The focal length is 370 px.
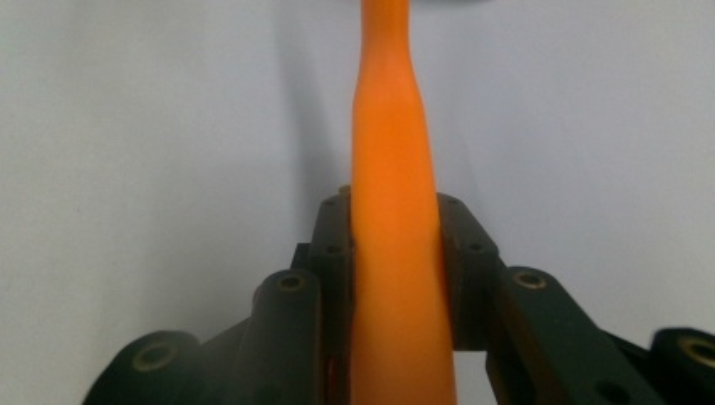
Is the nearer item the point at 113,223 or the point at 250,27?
the point at 113,223

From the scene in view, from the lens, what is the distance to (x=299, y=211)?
0.163 meters

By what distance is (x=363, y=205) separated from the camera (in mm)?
93

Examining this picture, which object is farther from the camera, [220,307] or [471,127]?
[471,127]

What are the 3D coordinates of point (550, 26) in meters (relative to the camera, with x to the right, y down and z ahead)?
(0.129, -0.117, 0.243)

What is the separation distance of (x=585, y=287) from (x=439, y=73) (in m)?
0.135

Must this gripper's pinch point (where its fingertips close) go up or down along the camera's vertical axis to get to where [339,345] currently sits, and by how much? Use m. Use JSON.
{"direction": "down", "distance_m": 0.023}

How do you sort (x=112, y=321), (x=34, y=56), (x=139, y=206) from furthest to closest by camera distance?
(x=34, y=56) > (x=139, y=206) > (x=112, y=321)

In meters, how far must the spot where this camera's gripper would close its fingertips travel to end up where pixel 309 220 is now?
0.057

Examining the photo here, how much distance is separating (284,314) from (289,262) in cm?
9.3

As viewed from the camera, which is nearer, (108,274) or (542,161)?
(108,274)

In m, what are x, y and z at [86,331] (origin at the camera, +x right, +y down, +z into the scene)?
(-0.099, 0.048, 0.133)

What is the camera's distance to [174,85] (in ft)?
0.619

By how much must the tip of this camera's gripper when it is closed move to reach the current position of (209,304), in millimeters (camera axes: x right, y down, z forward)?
(-66, 33, 29)

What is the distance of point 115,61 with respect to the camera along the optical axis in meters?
0.192

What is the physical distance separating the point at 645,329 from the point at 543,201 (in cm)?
6.7

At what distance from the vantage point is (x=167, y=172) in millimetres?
165

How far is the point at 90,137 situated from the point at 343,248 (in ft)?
0.516

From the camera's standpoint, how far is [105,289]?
0.140 metres

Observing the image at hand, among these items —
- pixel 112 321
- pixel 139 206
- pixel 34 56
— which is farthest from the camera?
pixel 34 56

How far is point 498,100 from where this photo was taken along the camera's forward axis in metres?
0.207

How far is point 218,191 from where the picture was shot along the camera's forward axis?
163 millimetres

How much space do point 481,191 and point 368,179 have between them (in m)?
0.101

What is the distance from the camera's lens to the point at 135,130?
174 mm

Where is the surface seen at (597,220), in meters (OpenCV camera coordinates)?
(0.117, 0.009, 0.178)

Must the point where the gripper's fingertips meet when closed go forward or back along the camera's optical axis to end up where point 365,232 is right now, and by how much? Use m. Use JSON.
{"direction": "back", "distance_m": 0.023}

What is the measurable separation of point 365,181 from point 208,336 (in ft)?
0.295
